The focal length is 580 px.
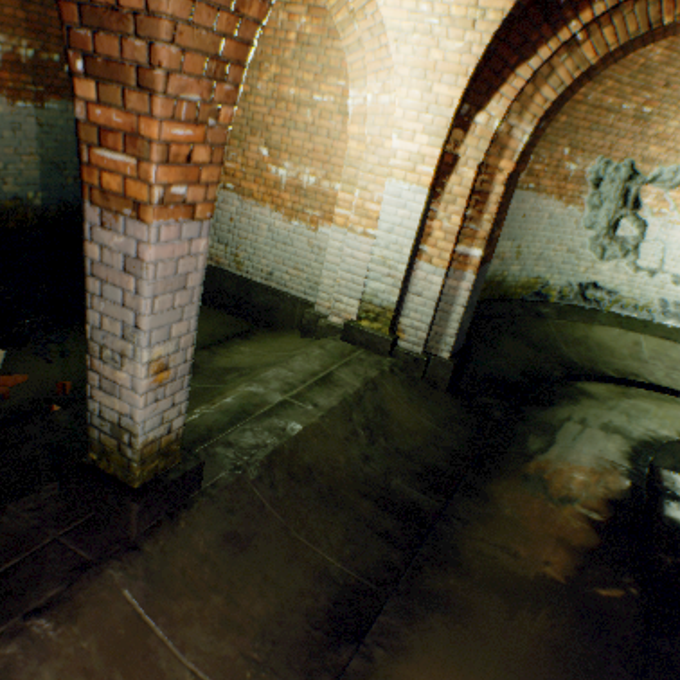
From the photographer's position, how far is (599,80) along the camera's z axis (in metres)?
8.01

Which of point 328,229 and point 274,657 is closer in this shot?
point 274,657

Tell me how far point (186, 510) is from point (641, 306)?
912 cm

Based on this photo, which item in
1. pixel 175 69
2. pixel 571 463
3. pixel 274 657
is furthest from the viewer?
pixel 571 463

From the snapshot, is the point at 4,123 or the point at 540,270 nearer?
the point at 4,123

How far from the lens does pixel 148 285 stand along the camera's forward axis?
9.32 feet

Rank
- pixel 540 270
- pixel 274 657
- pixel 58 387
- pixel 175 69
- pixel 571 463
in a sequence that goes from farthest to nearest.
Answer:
pixel 540 270, pixel 571 463, pixel 58 387, pixel 274 657, pixel 175 69

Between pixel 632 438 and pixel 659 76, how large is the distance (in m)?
4.82

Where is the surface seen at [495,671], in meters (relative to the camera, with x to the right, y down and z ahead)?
(0.98, 2.11, 3.49)

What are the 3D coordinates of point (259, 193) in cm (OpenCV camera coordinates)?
(-107, -188, 774)

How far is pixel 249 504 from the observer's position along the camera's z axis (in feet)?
12.8

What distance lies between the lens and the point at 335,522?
423 centimetres

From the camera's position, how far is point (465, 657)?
3542mm

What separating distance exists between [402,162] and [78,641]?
17.1ft

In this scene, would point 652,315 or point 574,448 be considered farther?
point 652,315

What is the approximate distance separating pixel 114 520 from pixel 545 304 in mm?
8278

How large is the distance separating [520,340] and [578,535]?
4.47 meters

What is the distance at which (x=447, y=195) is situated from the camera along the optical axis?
20.5 ft

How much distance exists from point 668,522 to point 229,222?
6250mm

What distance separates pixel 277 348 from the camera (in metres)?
7.05

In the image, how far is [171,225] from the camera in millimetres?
2851

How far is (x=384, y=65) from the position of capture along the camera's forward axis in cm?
621

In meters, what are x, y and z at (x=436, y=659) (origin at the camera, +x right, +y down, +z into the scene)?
(0.60, 2.02, 3.48)
